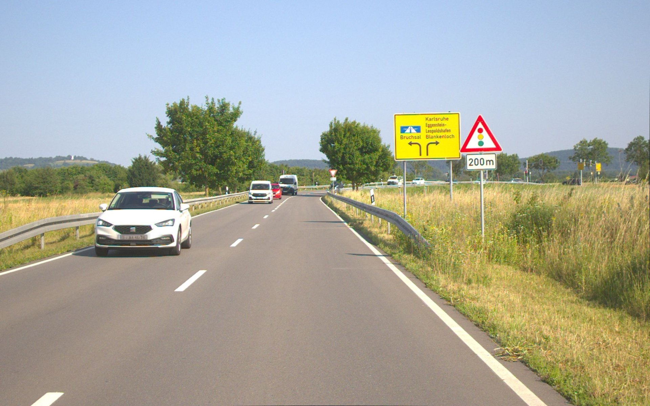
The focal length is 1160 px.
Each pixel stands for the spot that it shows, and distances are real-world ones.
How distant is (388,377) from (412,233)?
18204 millimetres

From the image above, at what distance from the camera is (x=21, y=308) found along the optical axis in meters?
14.3

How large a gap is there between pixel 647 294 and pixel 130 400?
8071 mm

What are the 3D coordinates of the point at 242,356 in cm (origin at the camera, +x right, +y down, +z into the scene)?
(-71, 139, 1028)

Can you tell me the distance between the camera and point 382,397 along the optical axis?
8.30 metres

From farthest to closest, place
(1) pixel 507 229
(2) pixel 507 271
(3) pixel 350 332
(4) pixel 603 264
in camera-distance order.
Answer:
(1) pixel 507 229 > (2) pixel 507 271 > (4) pixel 603 264 > (3) pixel 350 332

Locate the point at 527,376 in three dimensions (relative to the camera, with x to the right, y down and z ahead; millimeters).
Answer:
(1643, 1409, 9291)

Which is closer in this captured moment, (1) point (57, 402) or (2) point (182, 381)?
(1) point (57, 402)

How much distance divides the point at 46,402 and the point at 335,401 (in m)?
2.01

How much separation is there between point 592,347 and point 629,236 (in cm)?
788

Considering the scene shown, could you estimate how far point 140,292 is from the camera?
53.1 feet

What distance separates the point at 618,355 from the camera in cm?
1014

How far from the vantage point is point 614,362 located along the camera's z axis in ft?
31.9

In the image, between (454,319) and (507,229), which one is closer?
(454,319)

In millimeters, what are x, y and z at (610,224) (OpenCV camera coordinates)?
(4855, 424, 19575)

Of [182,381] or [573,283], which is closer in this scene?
[182,381]

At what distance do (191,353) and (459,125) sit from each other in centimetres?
3399

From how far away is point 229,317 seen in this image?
13352mm

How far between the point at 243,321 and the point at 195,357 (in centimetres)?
261

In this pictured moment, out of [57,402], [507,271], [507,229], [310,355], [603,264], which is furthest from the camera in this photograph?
[507,229]

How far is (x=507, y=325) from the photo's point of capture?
11.9 metres

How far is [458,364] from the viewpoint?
9.90 m

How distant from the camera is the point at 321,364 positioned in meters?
9.79
